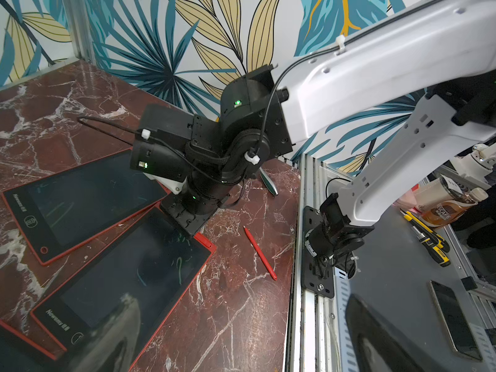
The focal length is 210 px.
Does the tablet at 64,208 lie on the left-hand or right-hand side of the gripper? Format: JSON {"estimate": "left"}
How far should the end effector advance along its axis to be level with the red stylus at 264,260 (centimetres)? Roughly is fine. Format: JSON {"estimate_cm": 25}
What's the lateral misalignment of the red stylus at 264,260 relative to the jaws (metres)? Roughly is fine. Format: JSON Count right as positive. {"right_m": 0.05}
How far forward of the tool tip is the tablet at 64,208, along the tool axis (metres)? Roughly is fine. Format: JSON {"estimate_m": 0.23}
